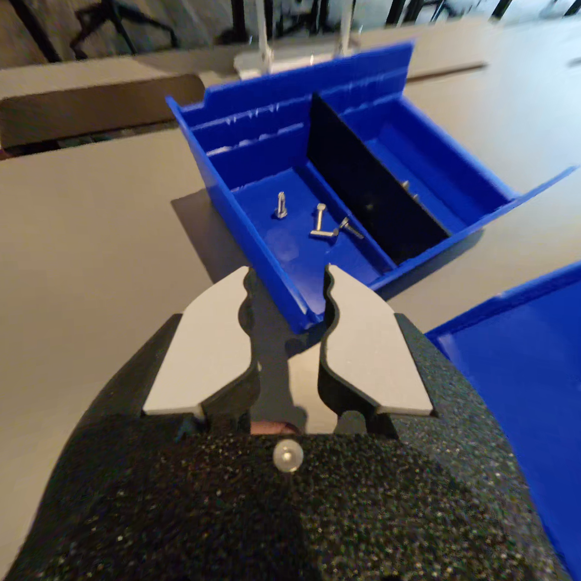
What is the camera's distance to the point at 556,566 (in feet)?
0.137

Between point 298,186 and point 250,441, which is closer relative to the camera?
point 250,441

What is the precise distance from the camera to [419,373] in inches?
2.85

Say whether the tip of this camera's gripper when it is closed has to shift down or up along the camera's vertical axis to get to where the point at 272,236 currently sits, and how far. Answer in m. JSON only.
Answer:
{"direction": "up", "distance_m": 0.051}

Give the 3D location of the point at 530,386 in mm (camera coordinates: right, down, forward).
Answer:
(230, 92, 233)

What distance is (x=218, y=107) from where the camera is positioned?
0.709ft

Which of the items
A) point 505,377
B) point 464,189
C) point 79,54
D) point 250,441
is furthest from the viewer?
point 79,54

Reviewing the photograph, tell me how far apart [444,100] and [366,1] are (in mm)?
3108

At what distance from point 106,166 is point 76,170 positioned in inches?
1.21

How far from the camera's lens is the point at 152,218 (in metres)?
0.265

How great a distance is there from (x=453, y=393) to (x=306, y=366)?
0.162 metres

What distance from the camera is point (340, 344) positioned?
81 mm

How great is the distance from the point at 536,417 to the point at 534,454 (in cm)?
3.1

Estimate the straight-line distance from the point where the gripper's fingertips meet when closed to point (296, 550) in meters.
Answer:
0.117

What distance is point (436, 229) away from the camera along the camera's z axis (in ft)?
0.679

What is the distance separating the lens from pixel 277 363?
0.220 meters

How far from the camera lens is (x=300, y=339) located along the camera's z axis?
230mm

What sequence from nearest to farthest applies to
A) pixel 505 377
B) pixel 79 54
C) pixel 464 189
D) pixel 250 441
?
pixel 250 441, pixel 505 377, pixel 464 189, pixel 79 54

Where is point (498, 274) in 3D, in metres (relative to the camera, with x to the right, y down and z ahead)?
(0.240, -0.019, 0.281)

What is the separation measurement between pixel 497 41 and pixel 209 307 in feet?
2.719

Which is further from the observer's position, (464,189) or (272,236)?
(464,189)

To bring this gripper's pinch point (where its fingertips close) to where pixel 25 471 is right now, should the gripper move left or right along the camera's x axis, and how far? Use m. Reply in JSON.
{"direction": "left", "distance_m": 0.189}

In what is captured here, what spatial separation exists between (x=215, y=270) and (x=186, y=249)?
3.9 cm

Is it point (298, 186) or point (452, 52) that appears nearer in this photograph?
point (298, 186)

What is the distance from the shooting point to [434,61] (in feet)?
1.506

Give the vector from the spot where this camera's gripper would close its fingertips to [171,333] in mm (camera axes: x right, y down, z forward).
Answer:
(-41, 25, -60)

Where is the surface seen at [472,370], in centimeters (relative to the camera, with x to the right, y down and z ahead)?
(17.4, 7.7, 23.3)
